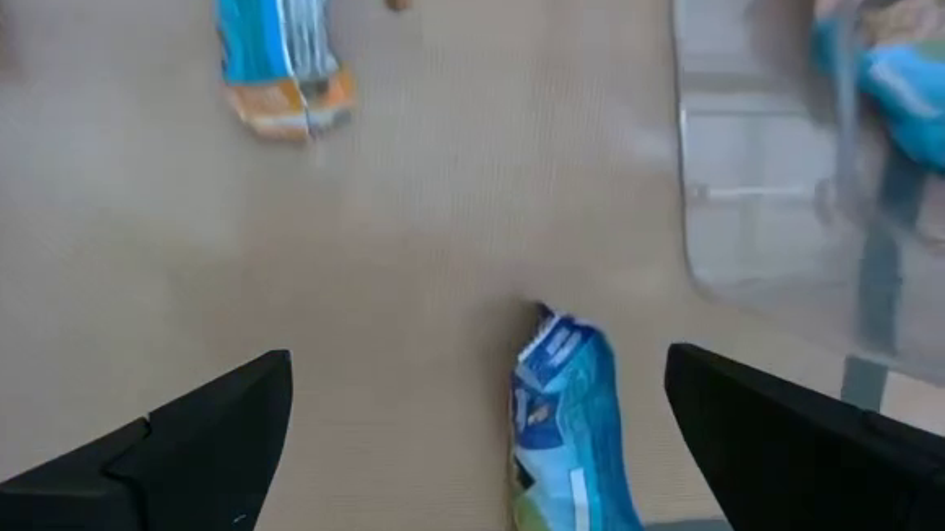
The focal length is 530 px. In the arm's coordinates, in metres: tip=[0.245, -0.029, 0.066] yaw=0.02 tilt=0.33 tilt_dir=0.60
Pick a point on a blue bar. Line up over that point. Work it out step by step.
Blue bar: pixel (571, 445)
Where the gripper would land: (399, 292)
Offset right in the image ≈ 0.052 m
Offset up in the image ≈ -0.050 m
Image right, in the arm's axes = (cos(yaw), sin(yaw)) = (cos(0.02), sin(0.02)) = (1.000, 0.020)
Image up, in the arm's axes = (-sin(yaw), cos(yaw)) = (-0.020, 1.000)
Move = offset right × image right + offset up × image up = 0.052 × (1.000, 0.020) + (-0.050) × (-0.020, 1.000) = (0.053, -0.049) m
Target = tip + move = (0.245, -0.029) + (0.053, -0.049) = (0.298, -0.078) m
Length of the move = √(0.053² + (-0.049)²) = 0.072 m
Already lined up (within 0.02 m)? 0.072 ≥ 0.02, so no
